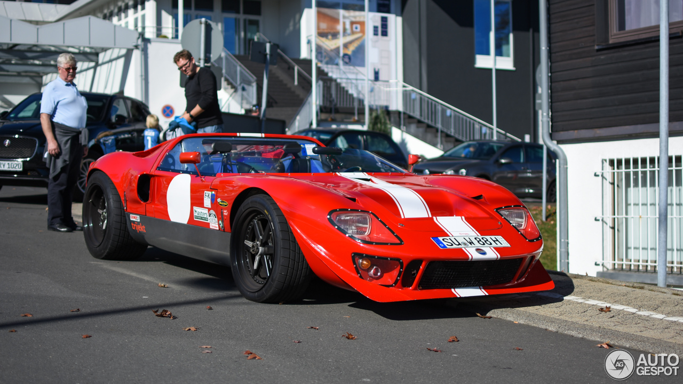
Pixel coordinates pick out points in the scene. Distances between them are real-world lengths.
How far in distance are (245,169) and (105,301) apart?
1.42m

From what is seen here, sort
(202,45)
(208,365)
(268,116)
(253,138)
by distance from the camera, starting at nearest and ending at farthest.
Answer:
1. (208,365)
2. (253,138)
3. (202,45)
4. (268,116)

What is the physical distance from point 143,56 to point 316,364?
2132cm

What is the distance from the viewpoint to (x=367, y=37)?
23.1 meters

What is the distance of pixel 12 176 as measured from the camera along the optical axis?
9992 mm

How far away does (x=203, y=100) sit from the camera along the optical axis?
779 centimetres

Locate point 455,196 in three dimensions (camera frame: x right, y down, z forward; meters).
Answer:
(0.77, 0.03, 4.77)

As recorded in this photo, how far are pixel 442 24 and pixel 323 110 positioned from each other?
6.62 meters

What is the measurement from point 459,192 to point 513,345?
136 cm

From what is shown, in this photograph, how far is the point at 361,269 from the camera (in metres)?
4.16

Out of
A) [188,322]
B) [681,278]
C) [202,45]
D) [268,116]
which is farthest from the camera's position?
[268,116]

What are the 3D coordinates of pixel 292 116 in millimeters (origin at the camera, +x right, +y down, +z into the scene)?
(-1630, -2538, 23625)

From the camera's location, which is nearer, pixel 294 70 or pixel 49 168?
pixel 49 168

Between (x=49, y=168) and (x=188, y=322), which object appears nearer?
(x=188, y=322)

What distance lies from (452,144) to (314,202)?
20.5 meters

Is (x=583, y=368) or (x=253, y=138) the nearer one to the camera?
(x=583, y=368)

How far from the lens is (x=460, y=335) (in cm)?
403

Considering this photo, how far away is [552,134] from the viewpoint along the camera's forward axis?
8.76 meters

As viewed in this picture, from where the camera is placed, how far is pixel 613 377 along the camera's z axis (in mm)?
3348

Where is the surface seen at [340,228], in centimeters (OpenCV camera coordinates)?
(0, 22, 419)

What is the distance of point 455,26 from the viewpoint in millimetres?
26906

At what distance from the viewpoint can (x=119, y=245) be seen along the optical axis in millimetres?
6219

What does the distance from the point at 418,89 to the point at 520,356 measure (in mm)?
24112
